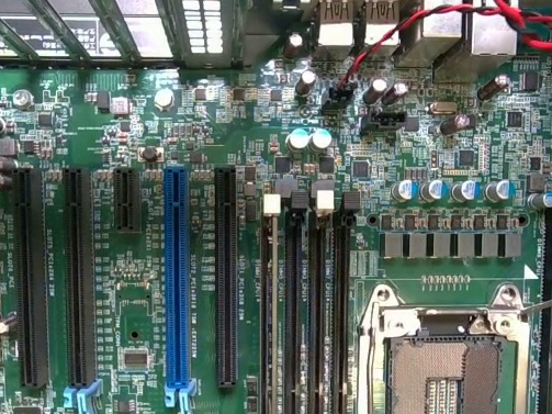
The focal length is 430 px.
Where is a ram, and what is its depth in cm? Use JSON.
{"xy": [271, 329], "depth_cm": 18.6}
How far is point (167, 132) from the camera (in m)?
0.18
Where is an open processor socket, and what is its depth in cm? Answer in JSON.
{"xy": [445, 399], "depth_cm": 19.1}
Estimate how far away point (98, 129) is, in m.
0.18
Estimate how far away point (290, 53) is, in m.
0.18
